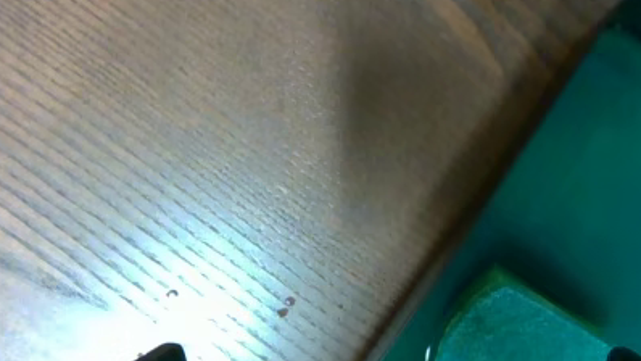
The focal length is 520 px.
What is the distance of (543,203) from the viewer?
230mm

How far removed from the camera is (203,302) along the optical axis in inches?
9.30

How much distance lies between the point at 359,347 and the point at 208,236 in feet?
0.274

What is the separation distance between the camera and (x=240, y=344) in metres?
0.237

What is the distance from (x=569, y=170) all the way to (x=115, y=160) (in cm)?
20.0

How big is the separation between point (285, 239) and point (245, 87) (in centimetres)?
6.8

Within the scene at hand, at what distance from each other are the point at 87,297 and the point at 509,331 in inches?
7.04

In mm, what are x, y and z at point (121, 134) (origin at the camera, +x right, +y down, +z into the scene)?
(-82, -19, 233)

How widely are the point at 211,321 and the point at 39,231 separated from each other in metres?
0.080

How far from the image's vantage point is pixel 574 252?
0.231 metres

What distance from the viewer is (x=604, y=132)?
22.8 cm

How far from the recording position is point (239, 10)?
0.756ft

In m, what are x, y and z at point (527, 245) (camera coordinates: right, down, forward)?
(0.096, 0.030, 0.231)

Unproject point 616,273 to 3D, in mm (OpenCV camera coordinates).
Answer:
(140, 44, 231)

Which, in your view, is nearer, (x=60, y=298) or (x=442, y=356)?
(x=442, y=356)

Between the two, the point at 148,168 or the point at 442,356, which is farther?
the point at 148,168

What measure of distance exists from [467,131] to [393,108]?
35 millimetres

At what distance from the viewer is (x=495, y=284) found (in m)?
0.208

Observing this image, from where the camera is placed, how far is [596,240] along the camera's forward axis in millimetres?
230

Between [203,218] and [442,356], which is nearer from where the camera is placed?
[442,356]

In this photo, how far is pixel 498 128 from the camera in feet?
0.757
